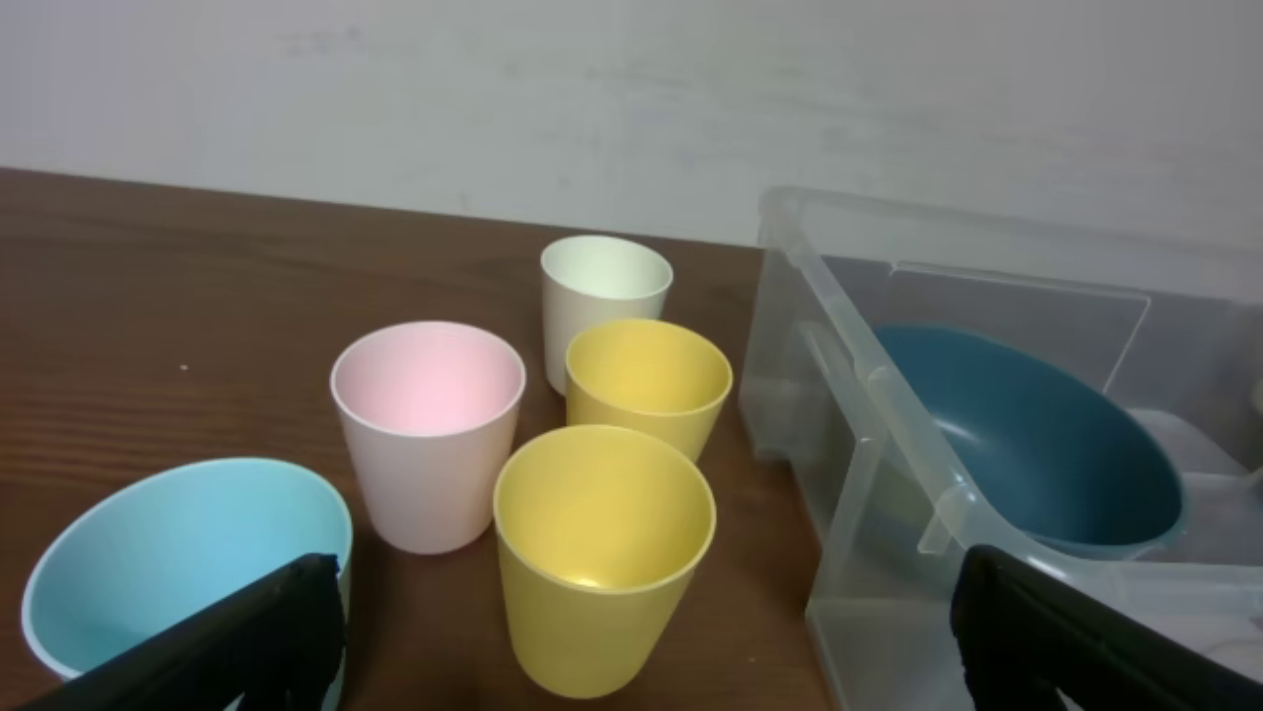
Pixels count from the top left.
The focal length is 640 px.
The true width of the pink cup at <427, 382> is 6.8 cm.
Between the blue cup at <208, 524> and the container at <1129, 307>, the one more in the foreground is the blue cup.
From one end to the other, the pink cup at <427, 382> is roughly 9.9 cm.
